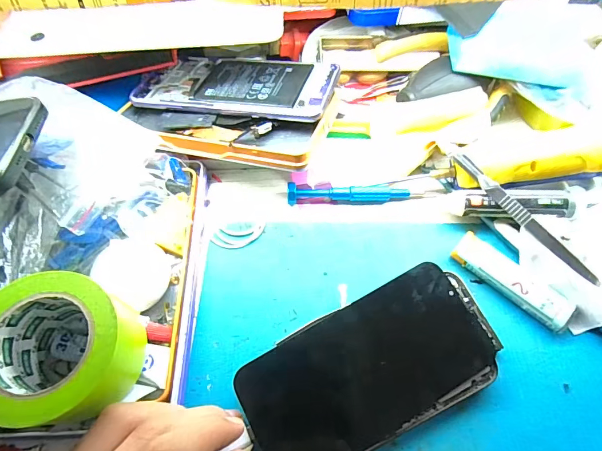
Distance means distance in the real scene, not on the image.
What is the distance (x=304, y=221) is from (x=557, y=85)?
21.4 centimetres

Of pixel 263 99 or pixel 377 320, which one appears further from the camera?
pixel 263 99

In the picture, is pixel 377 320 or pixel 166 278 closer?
pixel 377 320

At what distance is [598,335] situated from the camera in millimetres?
232

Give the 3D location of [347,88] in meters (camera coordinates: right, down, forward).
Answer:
(0.042, -0.124, 0.336)

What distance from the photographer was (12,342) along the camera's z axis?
18.0cm

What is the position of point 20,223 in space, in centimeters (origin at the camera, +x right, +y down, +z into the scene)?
(-17.5, -0.1, 23.1)

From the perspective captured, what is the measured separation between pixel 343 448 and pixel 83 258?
0.19 metres

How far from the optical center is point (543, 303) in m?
0.23

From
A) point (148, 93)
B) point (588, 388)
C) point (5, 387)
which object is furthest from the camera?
point (148, 93)

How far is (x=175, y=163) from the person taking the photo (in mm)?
280

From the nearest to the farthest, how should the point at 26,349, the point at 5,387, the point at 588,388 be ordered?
the point at 5,387
the point at 26,349
the point at 588,388

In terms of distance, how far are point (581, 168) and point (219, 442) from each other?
0.28 metres

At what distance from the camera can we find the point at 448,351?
213 millimetres

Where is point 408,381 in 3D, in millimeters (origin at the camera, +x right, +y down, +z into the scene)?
(60, 87, 207)

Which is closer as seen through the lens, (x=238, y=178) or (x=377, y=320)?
(x=377, y=320)

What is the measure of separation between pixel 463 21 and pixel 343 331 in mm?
230

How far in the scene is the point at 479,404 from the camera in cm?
21.3

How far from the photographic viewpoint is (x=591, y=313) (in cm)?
23.1

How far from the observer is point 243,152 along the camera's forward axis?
0.828 ft

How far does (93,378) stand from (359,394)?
0.13m

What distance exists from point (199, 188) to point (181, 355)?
121mm

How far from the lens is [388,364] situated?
0.688 ft
